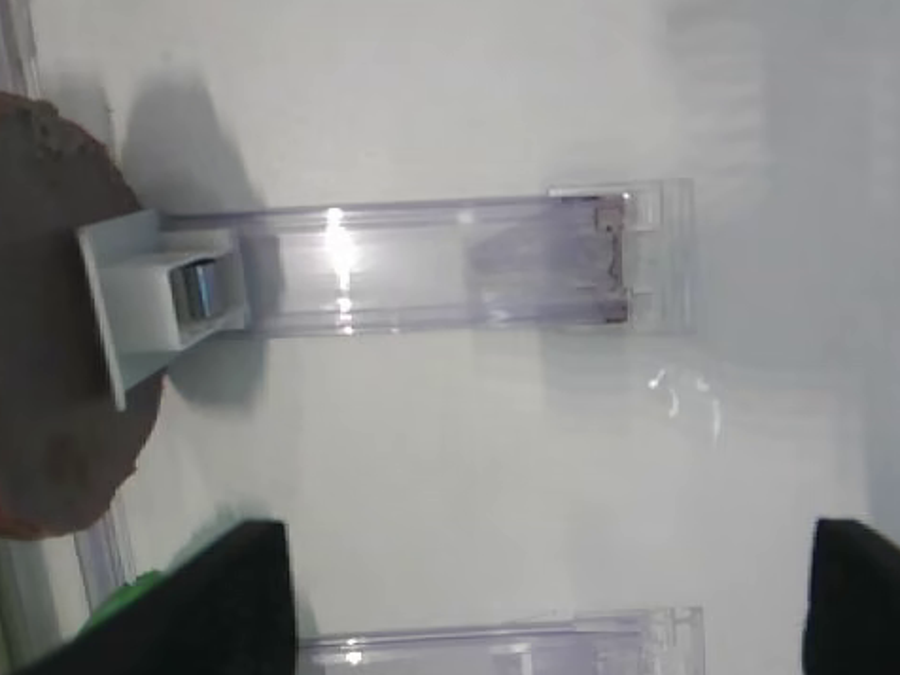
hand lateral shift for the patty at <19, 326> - 4 inches to the left
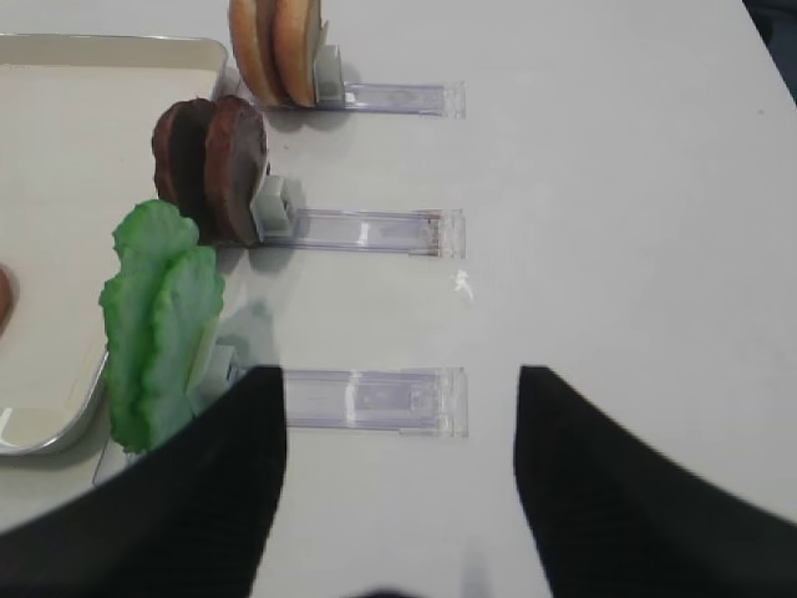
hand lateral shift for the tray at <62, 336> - 8 inches to the left
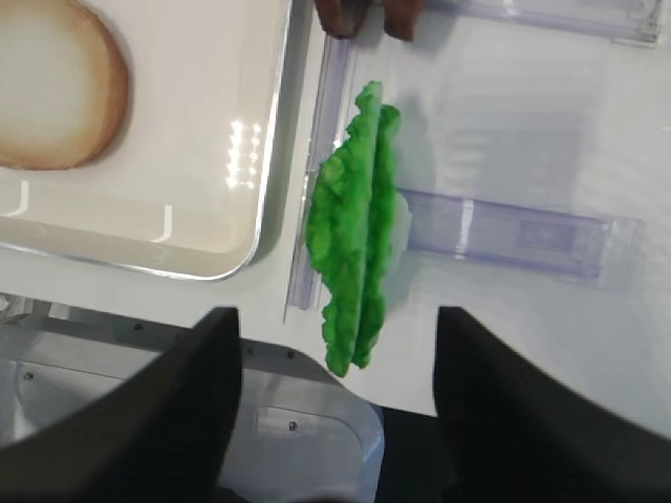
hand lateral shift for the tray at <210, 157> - 3 inches to the left
